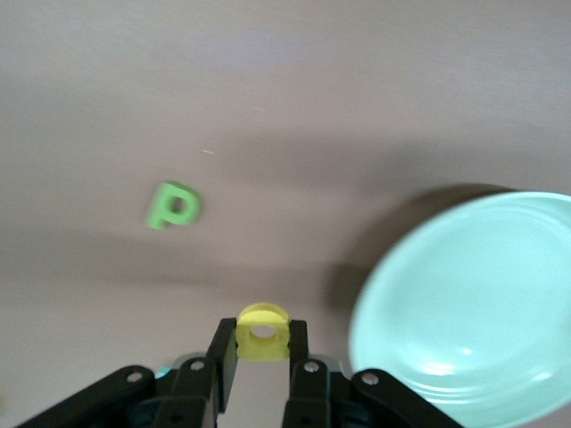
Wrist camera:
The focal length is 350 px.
Operator: I'm wondering how far the surface at (27, 343) is from the surface at (452, 323).
Robot: 12.3 inches
Operator: From where this photo was taken, how far away is the surface at (245, 25)?
Robot: 7.3 inches
Operator: Would you say the surface at (298, 399) sits under 9 inches away from the camera?
Robot: yep
Operator: Is the surface at (62, 37) at a shallower depth than the surface at (27, 343)?
Robot: yep
Operator: Is the surface at (367, 232) more distant from the camera than 6 inches?
Robot: yep
Operator: How far away does the surface at (452, 323) sit from the point where this was shot?
Robot: 10.1 inches
Operator: Determine the distance from the surface at (245, 25) to the surface at (62, 37).
Robot: 3.8 inches
Operator: How far from the camera would you say the surface at (242, 286) is?
Robot: 9.5 inches
